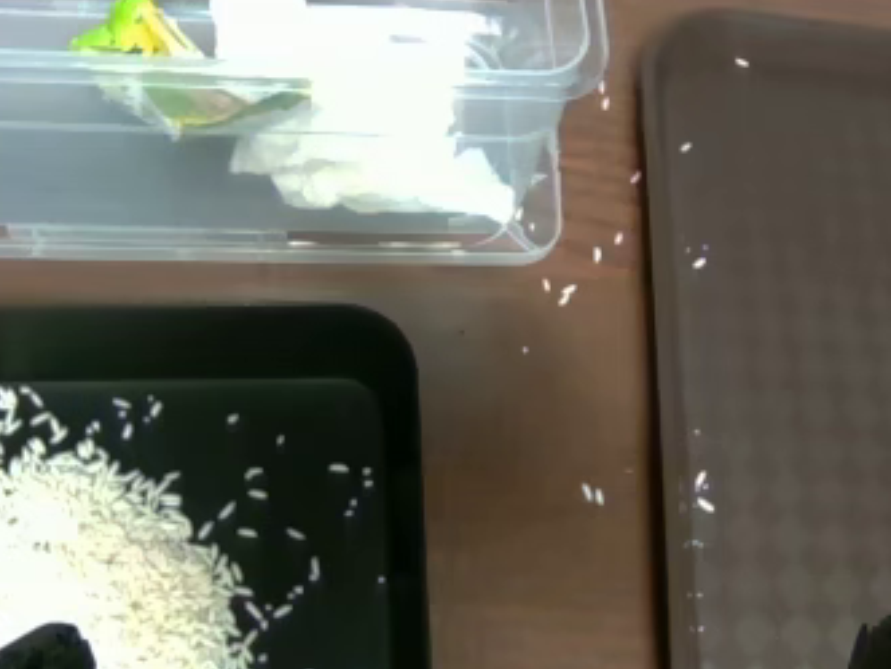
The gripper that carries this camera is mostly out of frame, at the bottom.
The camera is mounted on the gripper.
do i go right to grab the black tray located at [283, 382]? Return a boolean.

False

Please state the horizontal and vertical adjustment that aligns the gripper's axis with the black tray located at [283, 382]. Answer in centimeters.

6.9 cm left / 7.8 cm down

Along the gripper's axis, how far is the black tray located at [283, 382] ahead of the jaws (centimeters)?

21.4 cm

